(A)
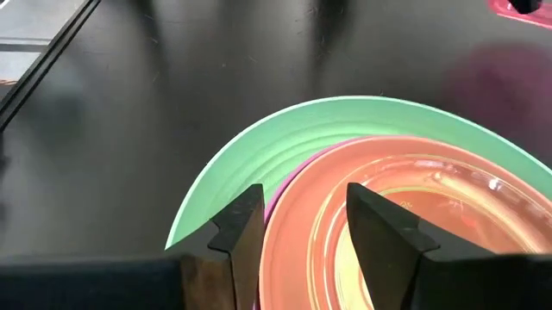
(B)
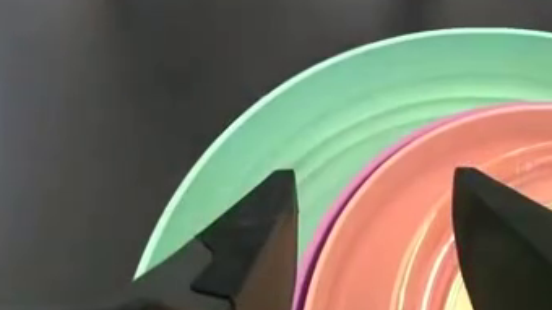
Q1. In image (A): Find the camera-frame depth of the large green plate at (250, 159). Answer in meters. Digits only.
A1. 0.195

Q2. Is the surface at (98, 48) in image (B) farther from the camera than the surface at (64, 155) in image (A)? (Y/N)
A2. Y.

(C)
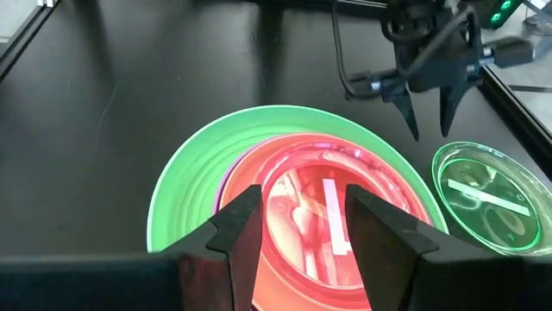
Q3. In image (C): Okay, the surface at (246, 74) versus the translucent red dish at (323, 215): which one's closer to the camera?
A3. translucent red dish at (323, 215)

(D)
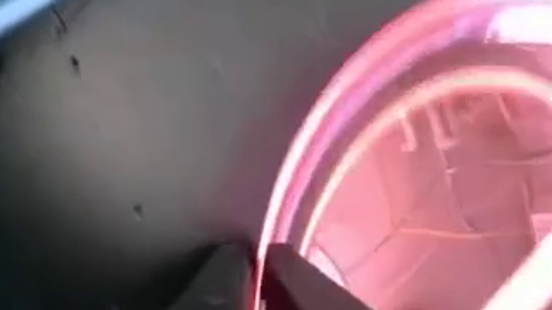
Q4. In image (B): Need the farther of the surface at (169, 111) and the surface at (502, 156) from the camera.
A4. surface at (169, 111)

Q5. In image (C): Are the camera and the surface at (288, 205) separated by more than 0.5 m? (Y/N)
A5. N.

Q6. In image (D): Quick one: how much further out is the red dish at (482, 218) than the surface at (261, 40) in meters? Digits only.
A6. 0.029

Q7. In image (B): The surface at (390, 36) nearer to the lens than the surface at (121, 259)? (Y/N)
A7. N.

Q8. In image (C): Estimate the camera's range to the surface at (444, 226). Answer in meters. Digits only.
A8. 0.245

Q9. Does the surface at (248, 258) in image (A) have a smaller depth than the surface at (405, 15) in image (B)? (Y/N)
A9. Y.

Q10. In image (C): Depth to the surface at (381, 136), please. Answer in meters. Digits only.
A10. 0.367

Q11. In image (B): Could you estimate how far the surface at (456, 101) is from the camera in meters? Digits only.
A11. 0.209

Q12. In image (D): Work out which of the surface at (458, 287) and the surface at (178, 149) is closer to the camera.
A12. surface at (178, 149)

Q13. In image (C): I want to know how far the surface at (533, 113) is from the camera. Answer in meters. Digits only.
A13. 0.440

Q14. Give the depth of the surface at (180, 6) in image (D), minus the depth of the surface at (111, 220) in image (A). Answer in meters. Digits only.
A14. -0.107

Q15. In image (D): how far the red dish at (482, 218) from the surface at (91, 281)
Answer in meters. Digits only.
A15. 0.090

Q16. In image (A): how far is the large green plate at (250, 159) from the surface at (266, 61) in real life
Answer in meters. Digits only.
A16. 0.162

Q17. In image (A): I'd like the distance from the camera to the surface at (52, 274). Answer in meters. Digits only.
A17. 0.035

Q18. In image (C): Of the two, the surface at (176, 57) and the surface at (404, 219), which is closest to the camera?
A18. surface at (404, 219)

